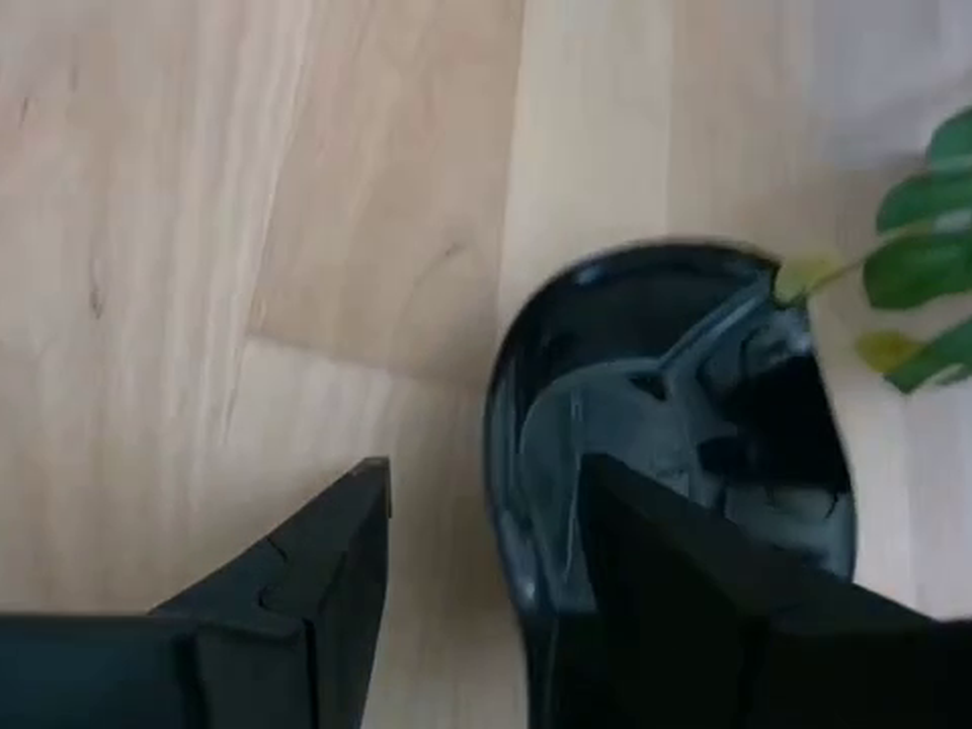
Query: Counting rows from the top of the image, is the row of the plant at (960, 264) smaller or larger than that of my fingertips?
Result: smaller
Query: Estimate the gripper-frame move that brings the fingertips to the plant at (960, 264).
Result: right by 4.2 in / up by 1.1 in / forward by 1.7 in
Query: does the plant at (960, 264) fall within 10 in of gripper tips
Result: yes
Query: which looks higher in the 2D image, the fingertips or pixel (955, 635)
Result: the fingertips
